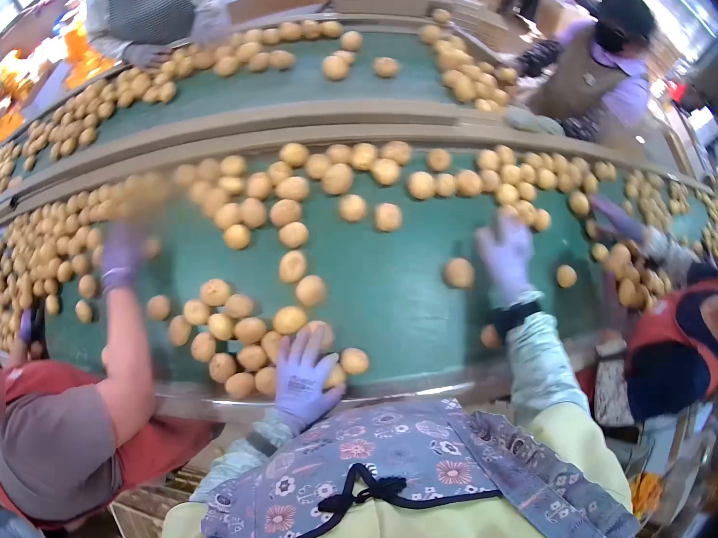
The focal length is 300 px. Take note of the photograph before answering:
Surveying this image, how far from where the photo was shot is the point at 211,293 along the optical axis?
51.8cm

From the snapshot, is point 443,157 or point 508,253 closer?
point 508,253

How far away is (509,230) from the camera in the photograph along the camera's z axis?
0.499 metres

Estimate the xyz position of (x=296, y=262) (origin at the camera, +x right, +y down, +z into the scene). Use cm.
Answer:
(-11.5, -1.2, 54.1)

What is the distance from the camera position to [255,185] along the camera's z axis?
57.1cm

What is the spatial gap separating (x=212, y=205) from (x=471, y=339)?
2.014 feet

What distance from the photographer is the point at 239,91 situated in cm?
66.9

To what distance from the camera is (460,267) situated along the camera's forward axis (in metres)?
0.546

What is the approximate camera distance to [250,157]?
23.20 inches

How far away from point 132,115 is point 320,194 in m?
0.725

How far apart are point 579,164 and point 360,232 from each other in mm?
729

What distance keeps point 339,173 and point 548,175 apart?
55.0 cm

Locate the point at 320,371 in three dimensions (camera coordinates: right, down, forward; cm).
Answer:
(-6.4, 17.2, 47.6)

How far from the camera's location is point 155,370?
50.4cm

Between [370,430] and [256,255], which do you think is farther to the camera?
[256,255]

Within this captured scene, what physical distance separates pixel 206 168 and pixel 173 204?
4.38 inches

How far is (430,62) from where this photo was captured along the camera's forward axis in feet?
2.334

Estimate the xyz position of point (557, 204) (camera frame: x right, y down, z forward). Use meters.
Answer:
(0.536, -0.167, 0.653)

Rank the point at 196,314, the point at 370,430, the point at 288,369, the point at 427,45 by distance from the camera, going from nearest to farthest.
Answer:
1. the point at 370,430
2. the point at 288,369
3. the point at 196,314
4. the point at 427,45

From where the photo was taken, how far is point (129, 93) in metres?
0.620

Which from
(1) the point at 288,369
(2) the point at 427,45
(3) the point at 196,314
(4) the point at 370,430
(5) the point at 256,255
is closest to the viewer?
(4) the point at 370,430

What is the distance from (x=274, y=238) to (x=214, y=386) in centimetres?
35.4
